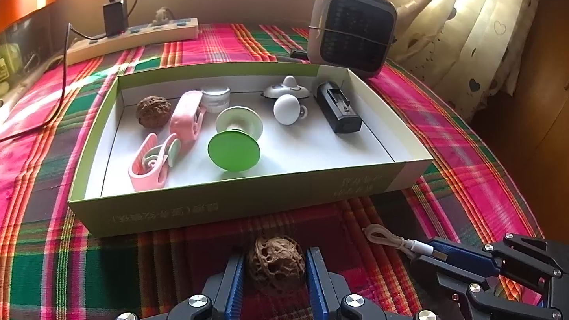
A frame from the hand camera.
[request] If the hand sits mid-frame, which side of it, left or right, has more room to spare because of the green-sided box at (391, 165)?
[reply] left
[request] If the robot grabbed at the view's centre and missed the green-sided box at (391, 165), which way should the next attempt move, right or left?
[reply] right
